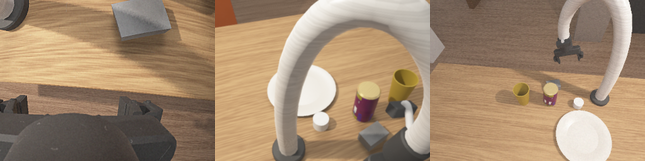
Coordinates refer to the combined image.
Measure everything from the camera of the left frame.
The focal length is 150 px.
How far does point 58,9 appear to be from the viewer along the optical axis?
8.95 inches

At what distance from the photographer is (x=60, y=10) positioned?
227 mm

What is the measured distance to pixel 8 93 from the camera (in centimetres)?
117.4

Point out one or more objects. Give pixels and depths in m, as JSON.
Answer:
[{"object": "block", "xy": [141, 17], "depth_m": 0.188}]

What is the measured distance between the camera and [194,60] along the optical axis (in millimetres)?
220

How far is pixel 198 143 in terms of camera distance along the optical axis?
42.41 inches

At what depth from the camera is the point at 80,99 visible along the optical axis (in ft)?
3.680

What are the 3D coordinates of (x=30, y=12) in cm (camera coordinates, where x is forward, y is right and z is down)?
(23.1, -13.1, -12.9)

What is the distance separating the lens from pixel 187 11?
0.212m

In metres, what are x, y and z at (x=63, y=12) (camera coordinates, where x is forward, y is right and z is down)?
(0.228, -0.067, -0.115)

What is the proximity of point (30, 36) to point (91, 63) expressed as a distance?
12.1cm

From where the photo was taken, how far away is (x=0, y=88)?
1.176 metres
